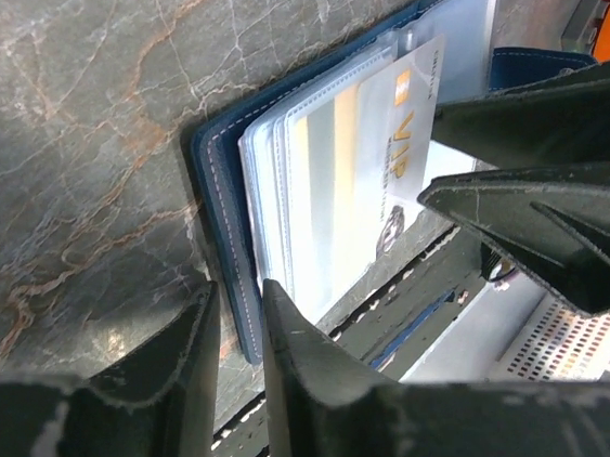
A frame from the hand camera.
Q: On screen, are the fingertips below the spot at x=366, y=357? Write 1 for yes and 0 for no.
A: 0.
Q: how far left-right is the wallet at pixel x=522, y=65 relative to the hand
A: Approximately 128 millimeters right.
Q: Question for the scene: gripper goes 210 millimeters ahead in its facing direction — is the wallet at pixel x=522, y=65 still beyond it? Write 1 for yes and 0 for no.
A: 0
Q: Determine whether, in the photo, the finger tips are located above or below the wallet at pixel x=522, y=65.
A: In the photo, the finger tips are below the wallet at pixel x=522, y=65.
